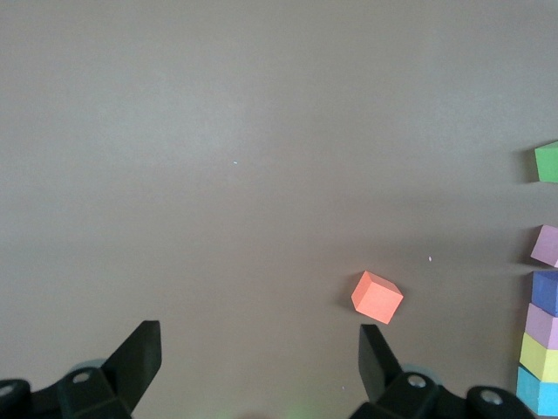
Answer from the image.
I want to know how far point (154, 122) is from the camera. It's roughly 60.9 centimetres from the lens.
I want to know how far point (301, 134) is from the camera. It's roughly 60.0 centimetres from the lens.
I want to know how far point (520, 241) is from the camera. It's roughly 61.1 centimetres from the lens.
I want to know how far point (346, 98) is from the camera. It's roughly 58.6 centimetres from the lens.
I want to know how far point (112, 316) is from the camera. It's roughly 67.9 centimetres from the lens.
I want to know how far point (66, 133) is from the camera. It's roughly 62.1 centimetres from the lens.
